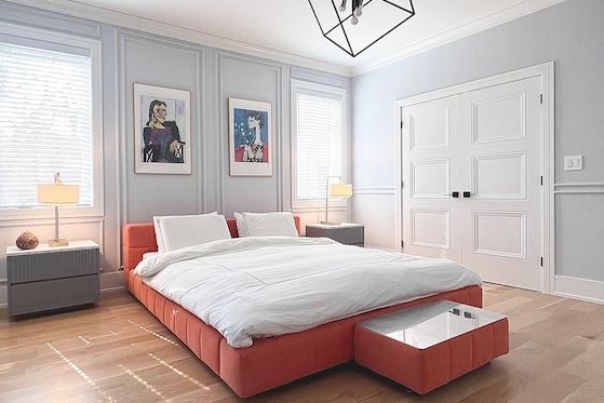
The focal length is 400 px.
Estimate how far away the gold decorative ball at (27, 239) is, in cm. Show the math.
Endpoints: (15, 241), (39, 241)
True size ≈ 19.5 cm
Size in pixels = 39 - 15 = 24 px
Depth = focal length * true size / size in pixels = 400 * 19.5 / 24 = 325.0 cm
